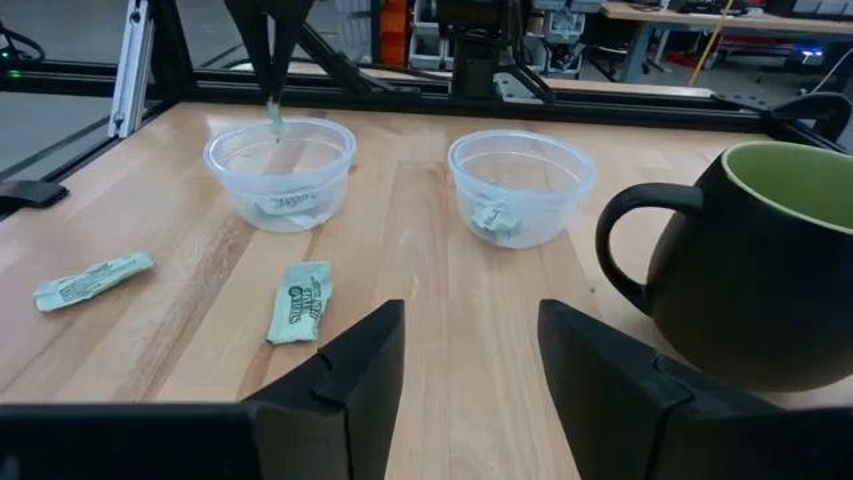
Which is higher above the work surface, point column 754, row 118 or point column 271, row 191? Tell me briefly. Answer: Point column 271, row 191 is higher.
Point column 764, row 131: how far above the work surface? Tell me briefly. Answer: Its height is 0.0 inches.
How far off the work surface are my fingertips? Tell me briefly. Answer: I'd estimate 4.2 inches.
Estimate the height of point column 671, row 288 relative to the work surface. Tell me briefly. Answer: Its height is 1.8 inches.
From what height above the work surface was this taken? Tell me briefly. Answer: The camera is at 7.4 inches.
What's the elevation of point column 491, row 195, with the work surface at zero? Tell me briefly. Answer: Its height is 1.7 inches.
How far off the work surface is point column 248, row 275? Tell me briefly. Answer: It's 0.0 inches up.
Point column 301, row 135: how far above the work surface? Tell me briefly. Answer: Its height is 1.6 inches.
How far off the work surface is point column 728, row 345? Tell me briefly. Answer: It's 1.5 inches up.
